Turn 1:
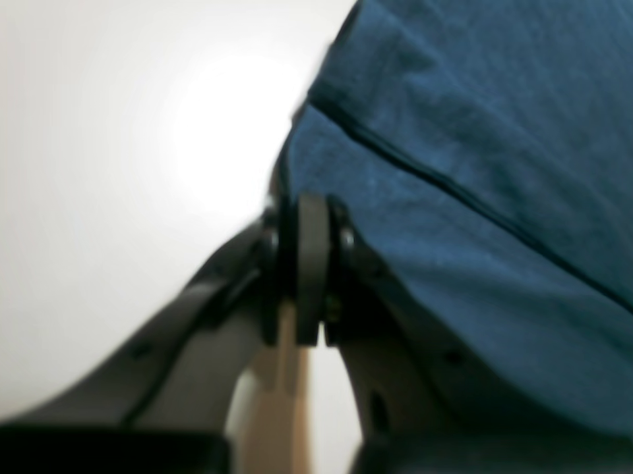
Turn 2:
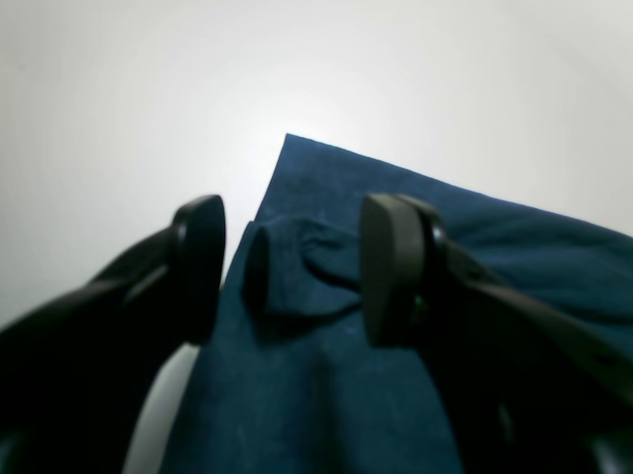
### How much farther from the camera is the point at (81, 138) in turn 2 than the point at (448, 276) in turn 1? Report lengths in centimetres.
3 centimeters

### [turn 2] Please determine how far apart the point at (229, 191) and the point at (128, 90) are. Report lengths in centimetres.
around 9 centimeters

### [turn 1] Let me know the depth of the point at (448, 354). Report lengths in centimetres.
around 6 centimeters

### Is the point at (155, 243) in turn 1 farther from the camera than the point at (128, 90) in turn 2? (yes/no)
no

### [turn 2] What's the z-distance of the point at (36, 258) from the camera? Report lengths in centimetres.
around 19 centimeters

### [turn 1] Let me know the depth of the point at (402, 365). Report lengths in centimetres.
around 7 centimeters

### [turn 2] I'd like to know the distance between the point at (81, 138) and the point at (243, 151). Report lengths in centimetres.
around 9 centimeters

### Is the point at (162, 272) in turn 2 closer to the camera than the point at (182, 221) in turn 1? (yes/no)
yes

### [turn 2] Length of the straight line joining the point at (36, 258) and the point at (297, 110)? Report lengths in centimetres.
around 17 centimeters

